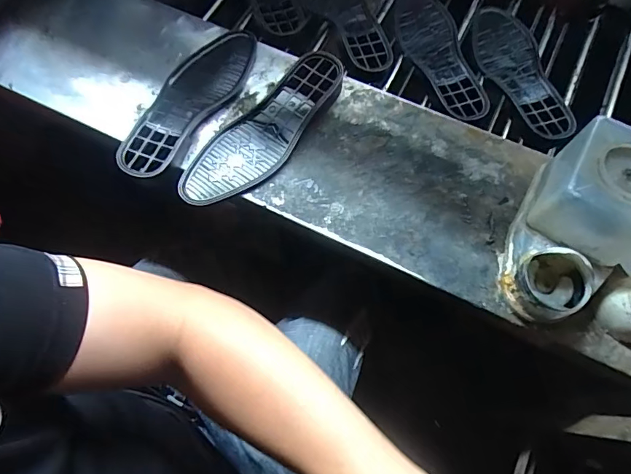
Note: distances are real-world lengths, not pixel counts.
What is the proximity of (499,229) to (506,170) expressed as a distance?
0.087 meters

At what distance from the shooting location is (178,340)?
308mm

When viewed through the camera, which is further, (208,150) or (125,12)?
(125,12)

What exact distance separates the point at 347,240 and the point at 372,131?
163 millimetres

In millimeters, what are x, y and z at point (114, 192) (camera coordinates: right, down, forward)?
(-364, -80, 750)

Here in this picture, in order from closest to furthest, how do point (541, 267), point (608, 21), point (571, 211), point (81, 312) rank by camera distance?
point (81, 312), point (571, 211), point (541, 267), point (608, 21)

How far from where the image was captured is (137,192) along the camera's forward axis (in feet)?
2.445

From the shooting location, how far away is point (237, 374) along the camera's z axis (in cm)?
30.6

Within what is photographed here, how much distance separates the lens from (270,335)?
34.1 cm

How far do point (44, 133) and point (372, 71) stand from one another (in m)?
0.524

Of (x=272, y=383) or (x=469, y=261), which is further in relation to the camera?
(x=469, y=261)

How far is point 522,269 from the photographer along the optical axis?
1.462 feet

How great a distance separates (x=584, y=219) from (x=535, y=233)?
5.9 cm

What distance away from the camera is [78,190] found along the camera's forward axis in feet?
2.496

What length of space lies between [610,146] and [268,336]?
0.387 m

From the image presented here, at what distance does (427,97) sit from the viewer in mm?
632

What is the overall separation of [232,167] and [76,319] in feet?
0.993

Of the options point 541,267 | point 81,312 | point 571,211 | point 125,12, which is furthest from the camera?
point 125,12

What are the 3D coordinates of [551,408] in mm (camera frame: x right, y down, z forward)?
(350, 254, 615)

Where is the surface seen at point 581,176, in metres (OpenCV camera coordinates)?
(0.264, -0.060, 0.413)

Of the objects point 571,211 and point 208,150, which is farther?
point 208,150

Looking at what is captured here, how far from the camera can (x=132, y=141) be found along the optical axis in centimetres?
54.1

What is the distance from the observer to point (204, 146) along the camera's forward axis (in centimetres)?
55.3
